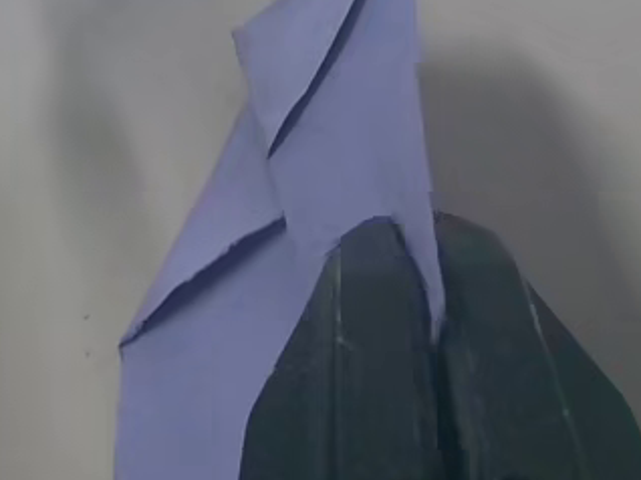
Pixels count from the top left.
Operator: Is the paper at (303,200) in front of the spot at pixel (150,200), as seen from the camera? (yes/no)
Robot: Yes.
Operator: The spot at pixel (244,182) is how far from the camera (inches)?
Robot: Approximately 5.9 in.
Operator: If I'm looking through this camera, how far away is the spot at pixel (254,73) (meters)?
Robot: Approximately 0.163 m.
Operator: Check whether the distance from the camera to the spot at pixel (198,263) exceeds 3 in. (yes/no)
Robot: Yes.
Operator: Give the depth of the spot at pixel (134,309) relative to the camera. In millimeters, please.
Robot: Approximately 171 mm.
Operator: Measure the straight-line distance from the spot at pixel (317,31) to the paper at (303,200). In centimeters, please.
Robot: Approximately 3.5 cm.
